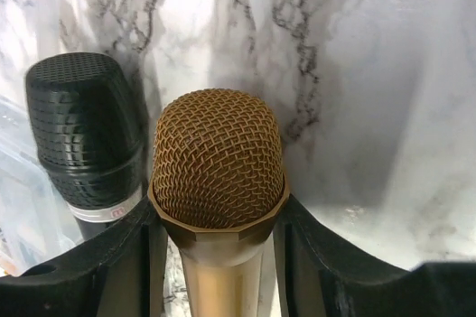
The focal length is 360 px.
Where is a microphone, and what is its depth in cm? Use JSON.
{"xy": [84, 116], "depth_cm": 13.4}
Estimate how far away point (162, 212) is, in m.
0.117
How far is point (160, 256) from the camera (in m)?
0.122
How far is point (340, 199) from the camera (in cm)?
13.8
